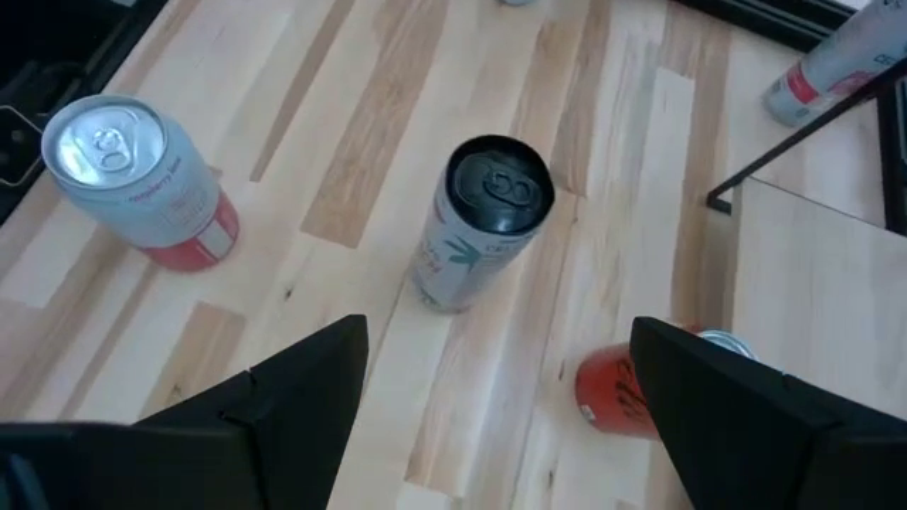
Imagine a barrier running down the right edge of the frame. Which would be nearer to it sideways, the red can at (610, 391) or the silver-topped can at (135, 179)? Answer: The red can.
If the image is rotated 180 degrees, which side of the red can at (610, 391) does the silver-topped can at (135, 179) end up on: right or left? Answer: Right.
